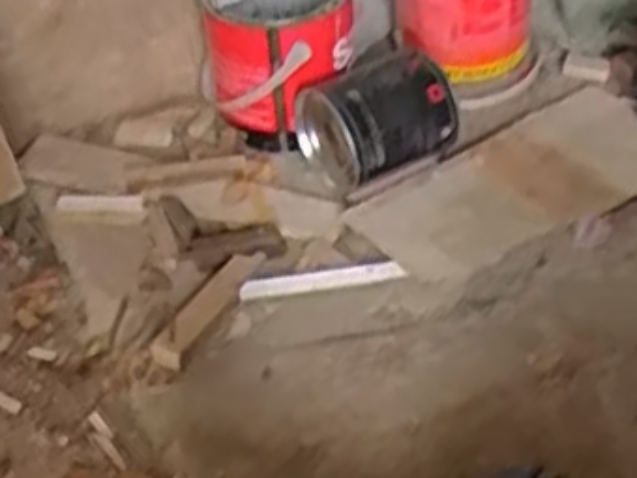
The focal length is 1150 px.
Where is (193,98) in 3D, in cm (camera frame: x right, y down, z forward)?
(-13.8, -15.6, 126.9)

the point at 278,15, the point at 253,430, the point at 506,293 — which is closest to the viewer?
the point at 253,430

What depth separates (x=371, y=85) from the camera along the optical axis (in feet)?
3.653

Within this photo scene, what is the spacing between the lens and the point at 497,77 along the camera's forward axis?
4.101 feet

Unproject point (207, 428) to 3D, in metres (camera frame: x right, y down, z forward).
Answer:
(-0.089, 0.152, 0.928)

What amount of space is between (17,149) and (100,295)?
0.236 metres

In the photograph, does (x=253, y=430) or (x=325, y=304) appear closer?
(x=253, y=430)

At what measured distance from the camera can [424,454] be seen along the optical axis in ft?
2.939

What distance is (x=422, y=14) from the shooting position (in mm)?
1231

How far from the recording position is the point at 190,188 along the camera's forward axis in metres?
1.129

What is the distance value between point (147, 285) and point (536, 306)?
1.149 ft

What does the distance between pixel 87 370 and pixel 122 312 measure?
0.061 meters

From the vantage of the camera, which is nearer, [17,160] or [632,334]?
[632,334]

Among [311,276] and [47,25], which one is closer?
[311,276]

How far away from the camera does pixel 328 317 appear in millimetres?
1008

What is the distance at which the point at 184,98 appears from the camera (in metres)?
1.266

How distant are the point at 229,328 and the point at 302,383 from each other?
8.6 centimetres

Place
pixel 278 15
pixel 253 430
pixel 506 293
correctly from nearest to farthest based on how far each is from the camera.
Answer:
pixel 253 430 → pixel 506 293 → pixel 278 15

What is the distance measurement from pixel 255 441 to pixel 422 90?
1.307ft

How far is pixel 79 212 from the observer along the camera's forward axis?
1.122 metres

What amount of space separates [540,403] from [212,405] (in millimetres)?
264

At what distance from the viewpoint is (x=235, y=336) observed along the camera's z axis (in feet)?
3.263

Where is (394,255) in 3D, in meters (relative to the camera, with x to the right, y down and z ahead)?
(0.069, 0.015, 1.045)
